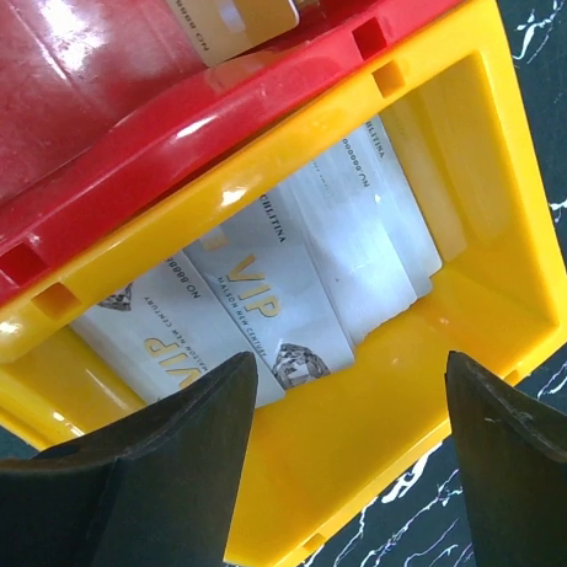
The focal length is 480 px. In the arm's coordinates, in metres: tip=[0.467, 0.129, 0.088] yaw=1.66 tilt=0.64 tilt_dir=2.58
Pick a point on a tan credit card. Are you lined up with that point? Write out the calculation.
Tan credit card: at (222, 27)
Spot straight below the gripper: (305, 315)
Offset right in the picture ≈ -0.023 m
Offset up in the picture ≈ 0.096 m
Picture right, in the arm's axes = (cos(yaw), sin(yaw)) = (cos(1.66), sin(1.66)) = (-0.089, 0.996)
Picture up, in the arm's axes = (-sin(yaw), cos(yaw)) = (-0.996, -0.089)
Move = offset right × picture right + offset up × picture up = -0.023 × (-0.089, 0.996) + 0.096 × (-0.996, -0.089) = (-0.094, -0.031) m
Goal = tip + move = (0.467, 0.129) + (-0.094, -0.031) = (0.373, 0.098) m
Distance to move = √((-0.094)² + (-0.031)²) = 0.099 m
Lined up (within 0.02 m)? 0.099 ≥ 0.02, so no
